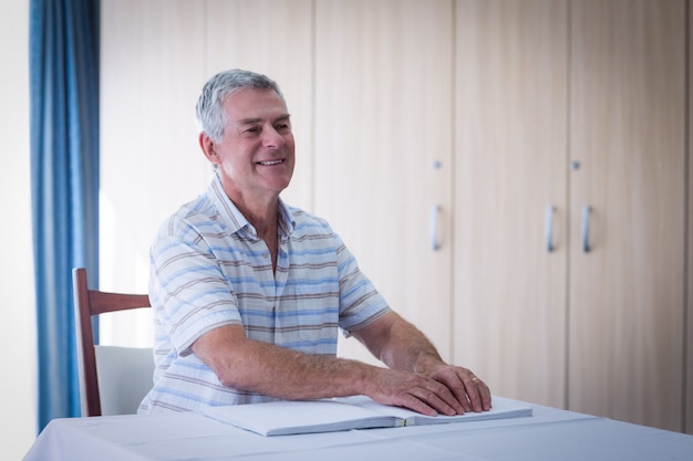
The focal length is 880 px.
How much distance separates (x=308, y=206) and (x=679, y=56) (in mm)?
1765

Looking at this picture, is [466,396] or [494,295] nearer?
[466,396]

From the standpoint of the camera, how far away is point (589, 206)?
3.84 metres

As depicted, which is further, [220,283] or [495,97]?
[495,97]

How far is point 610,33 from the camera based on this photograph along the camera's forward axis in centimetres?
387

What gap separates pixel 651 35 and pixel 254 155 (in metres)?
2.47

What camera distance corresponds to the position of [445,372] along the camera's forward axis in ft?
5.27

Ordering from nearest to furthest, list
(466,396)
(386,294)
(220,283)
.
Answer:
(466,396) → (220,283) → (386,294)

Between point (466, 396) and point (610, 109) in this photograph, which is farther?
point (610, 109)

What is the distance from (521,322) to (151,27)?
2085 millimetres

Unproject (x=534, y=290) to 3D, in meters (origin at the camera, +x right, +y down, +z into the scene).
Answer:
(0.81, 0.26, 3.81)

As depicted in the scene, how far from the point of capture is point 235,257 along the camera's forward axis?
1.95 meters

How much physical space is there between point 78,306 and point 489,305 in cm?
213

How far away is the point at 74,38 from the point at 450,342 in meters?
2.13

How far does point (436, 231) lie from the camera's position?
374 centimetres

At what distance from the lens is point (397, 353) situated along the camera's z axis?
205cm

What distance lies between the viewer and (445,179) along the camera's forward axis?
3754 mm

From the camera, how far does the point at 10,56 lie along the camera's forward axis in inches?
149

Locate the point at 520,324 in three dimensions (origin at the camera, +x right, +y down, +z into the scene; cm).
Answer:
(75, 40, 379)

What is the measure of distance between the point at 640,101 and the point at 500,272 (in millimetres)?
985

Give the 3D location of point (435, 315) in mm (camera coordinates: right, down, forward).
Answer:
(378, 361, 3746)

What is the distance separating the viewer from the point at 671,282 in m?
3.91

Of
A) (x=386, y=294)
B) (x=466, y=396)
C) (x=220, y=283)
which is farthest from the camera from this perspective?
(x=386, y=294)
